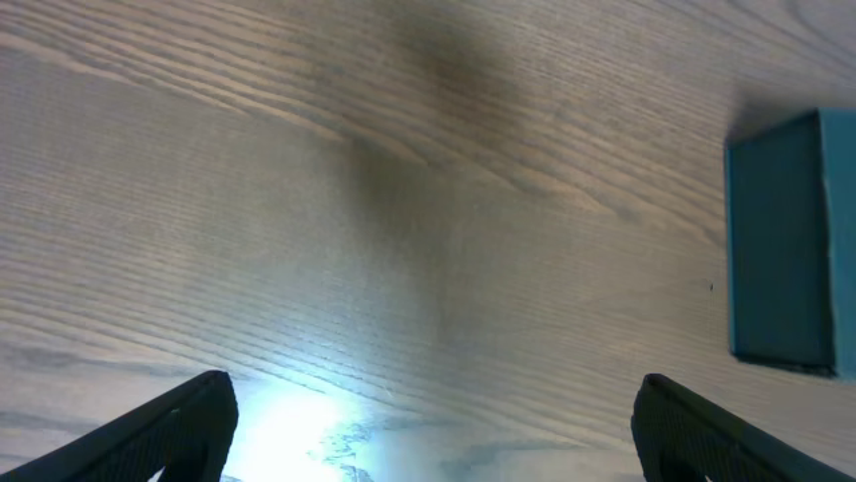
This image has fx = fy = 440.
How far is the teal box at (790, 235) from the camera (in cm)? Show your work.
Physical span ≈ 17.8 cm
Edges: (790, 122), (790, 367)
Span in the image = 367 − 122 = 245 px
Depth = focal length × physical span ÷ span in the image = 440 × 17.8 ÷ 245 = 32.0 cm
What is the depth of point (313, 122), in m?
0.328
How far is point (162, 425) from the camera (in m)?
0.071
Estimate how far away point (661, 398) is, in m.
0.085
